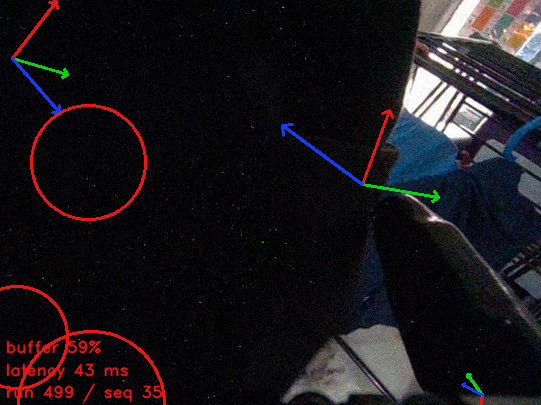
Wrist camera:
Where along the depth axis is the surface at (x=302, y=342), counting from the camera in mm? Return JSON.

{"value_mm": 94}

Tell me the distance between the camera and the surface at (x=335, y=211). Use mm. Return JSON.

{"value_mm": 83}

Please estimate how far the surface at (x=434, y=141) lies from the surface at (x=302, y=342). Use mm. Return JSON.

{"value_mm": 533}

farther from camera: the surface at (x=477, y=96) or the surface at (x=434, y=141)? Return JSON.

{"value": "surface at (x=434, y=141)"}

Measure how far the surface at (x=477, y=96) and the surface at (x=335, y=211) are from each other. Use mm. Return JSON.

{"value_mm": 493}

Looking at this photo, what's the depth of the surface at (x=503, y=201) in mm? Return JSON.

{"value_mm": 470}

